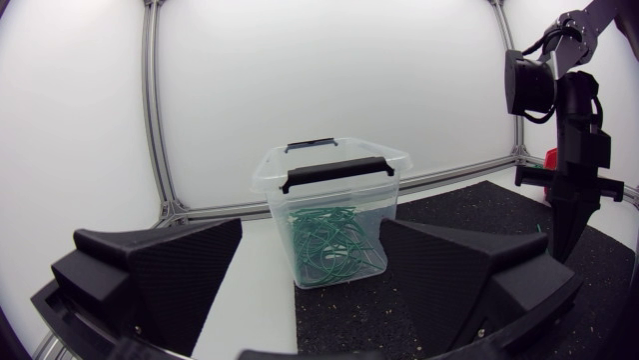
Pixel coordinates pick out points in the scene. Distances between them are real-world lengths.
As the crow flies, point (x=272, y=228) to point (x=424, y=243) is 19.5 in.
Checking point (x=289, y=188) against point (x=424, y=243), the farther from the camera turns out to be point (x=289, y=188).
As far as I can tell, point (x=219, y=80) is 22.0 in from the camera.
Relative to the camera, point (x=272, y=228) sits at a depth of 20.6 in.
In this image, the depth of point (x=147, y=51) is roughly 19.0 in.
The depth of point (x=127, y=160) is 17.0 in.
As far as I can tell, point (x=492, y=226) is 13.0 in from the camera.
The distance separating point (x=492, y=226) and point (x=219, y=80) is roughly 29.3 in.
